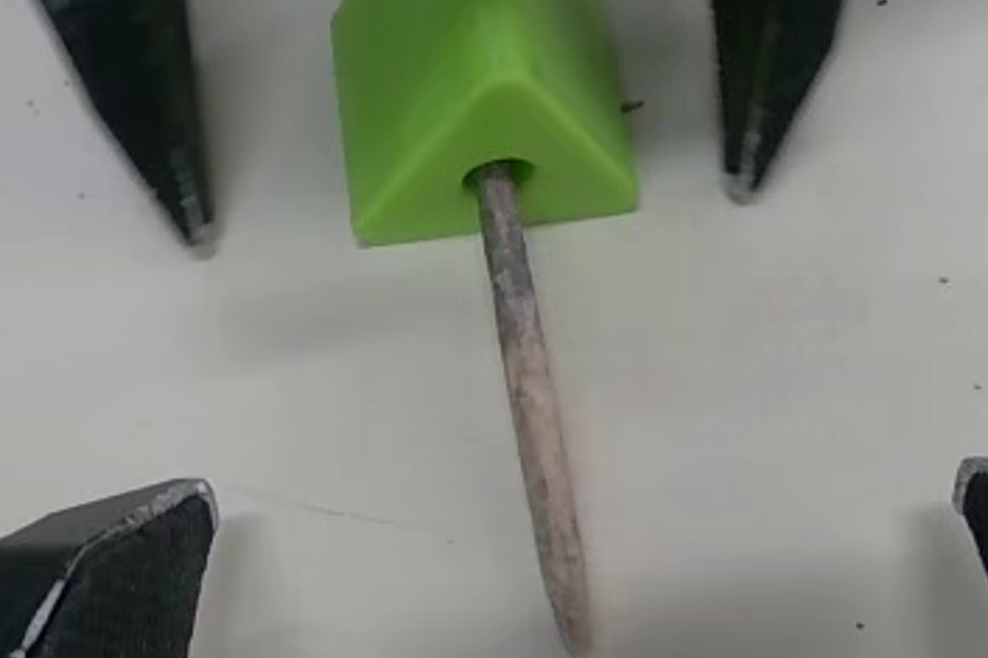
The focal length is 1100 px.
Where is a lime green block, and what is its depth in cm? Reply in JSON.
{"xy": [474, 57], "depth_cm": 10.0}
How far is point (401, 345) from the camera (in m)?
0.119
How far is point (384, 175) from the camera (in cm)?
11.2
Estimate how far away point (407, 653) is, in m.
0.109
